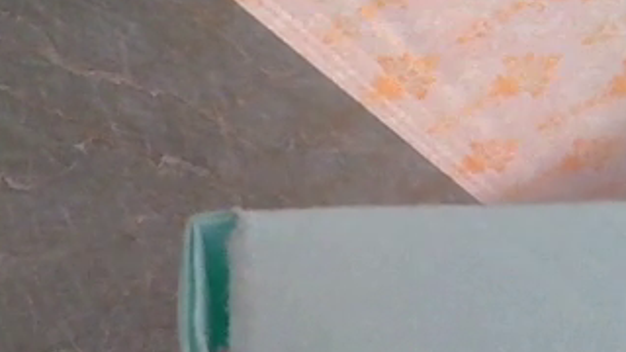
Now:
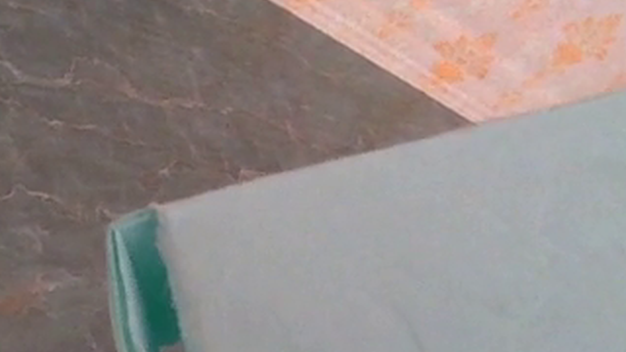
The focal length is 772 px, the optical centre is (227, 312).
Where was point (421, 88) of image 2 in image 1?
[360, 101]
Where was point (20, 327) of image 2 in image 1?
out of view
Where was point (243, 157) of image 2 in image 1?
[167, 143]
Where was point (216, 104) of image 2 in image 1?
[145, 84]
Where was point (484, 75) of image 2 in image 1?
[422, 96]
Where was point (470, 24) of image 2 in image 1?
[415, 42]
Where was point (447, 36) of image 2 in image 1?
[391, 51]
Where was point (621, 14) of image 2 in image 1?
[560, 55]
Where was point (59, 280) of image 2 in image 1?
out of view
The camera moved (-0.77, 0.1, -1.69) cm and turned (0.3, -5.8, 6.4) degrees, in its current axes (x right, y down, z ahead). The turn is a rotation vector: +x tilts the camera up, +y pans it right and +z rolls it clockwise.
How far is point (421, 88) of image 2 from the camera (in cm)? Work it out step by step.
Same point in image 1: (360, 101)
Lens distortion: small
Corrected for the turn = (360, 101) rotated by (-0.3, 5.8, -6.4) degrees = (417, 83)
Disparity in y = 83 − 88 = -5 px, too small to triangulate
Estimated depth ≈ 56.9 cm
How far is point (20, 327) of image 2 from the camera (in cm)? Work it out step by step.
Same point in image 1: out of view, so can't triangulate
Estimated depth ≈ 25.0 cm
